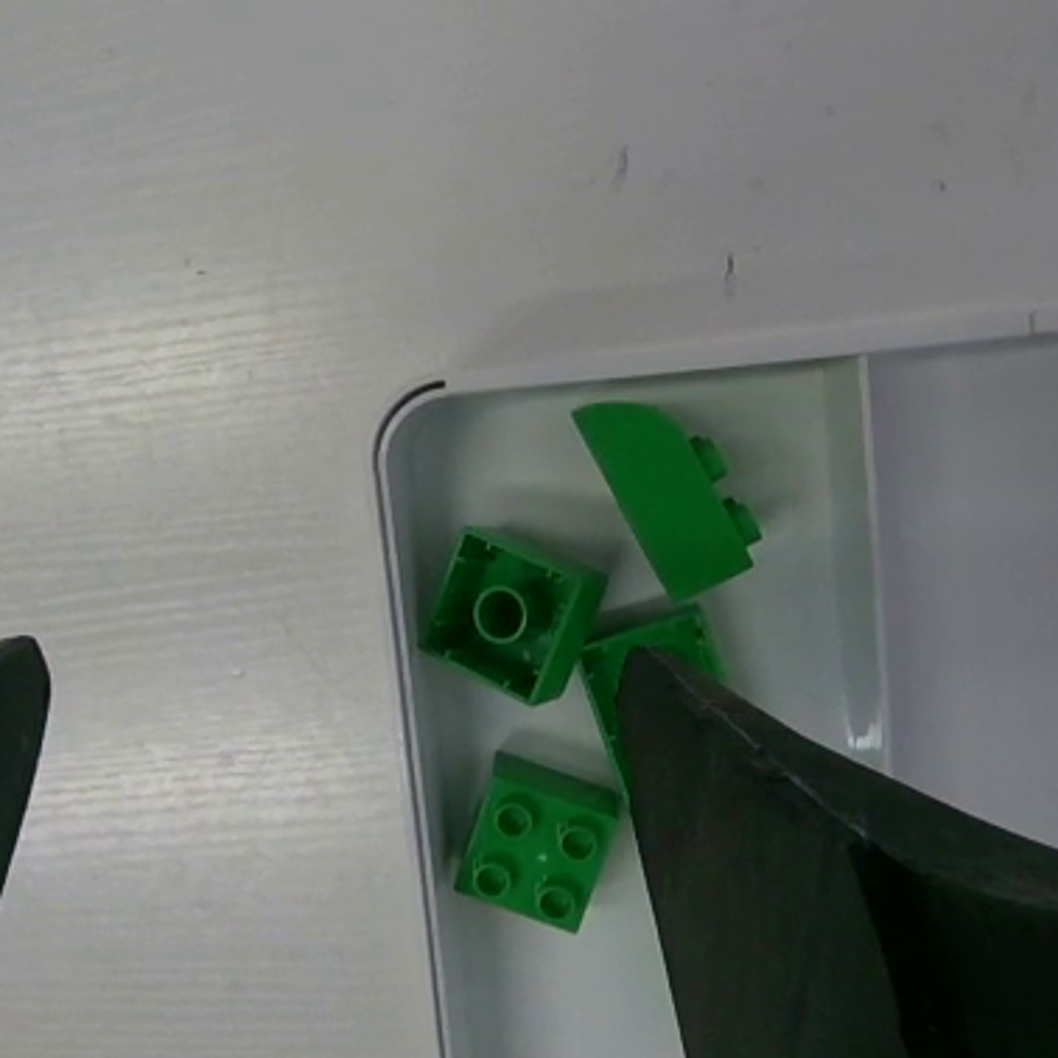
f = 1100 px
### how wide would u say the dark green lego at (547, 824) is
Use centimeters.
About 3.1 cm, judging by the image.

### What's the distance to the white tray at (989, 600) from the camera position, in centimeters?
Depth: 25.6 cm.

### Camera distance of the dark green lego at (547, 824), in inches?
Maybe 10.3 in.

